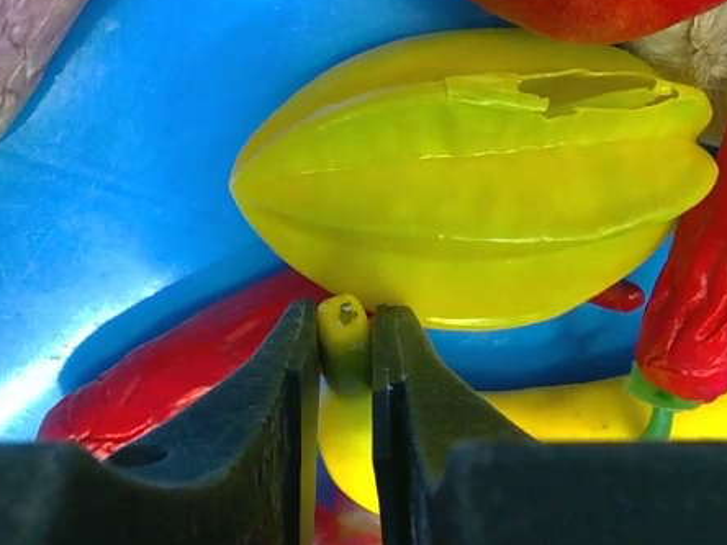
Question: The starfruit: how long, in cm?
Answer: Approximately 9.6 centimeters.

Question: gripper aperture needed for the starfruit, in cm?
Answer: 6.1 centimeters or so.

